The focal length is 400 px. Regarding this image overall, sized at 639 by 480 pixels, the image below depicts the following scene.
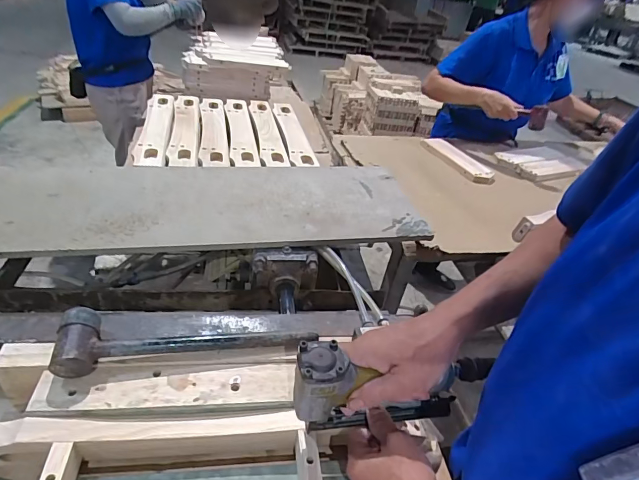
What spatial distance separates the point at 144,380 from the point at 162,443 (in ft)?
0.26

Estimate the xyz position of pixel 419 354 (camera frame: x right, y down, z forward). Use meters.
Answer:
(0.095, 0.110, 0.386)

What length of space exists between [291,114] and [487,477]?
3.738 ft

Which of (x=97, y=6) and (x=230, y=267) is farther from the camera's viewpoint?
(x=97, y=6)

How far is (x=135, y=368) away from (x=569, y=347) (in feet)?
1.55

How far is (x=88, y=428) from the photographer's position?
437 mm

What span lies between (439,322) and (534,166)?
124.0 cm

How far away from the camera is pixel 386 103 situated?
2351mm

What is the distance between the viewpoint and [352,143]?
1374mm

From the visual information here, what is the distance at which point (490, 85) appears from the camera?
141.5 cm

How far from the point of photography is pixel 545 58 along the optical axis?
1.42 m

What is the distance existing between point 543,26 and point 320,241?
1166 millimetres

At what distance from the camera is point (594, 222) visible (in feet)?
0.95

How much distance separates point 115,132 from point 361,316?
167.5 cm

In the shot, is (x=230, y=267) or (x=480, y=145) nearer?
(x=230, y=267)

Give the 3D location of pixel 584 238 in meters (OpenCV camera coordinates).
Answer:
(0.186, 0.000, 0.289)

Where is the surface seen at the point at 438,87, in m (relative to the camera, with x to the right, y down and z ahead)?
(0.414, -0.534, 1.433)

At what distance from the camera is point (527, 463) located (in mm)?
281

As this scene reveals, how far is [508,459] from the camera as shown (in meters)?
0.30

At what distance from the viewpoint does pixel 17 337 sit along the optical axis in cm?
50.8

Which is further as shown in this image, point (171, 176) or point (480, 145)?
point (480, 145)

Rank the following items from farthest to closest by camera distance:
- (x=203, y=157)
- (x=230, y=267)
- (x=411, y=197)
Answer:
(x=411, y=197), (x=203, y=157), (x=230, y=267)

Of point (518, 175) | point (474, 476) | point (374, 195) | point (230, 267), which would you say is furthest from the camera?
point (518, 175)
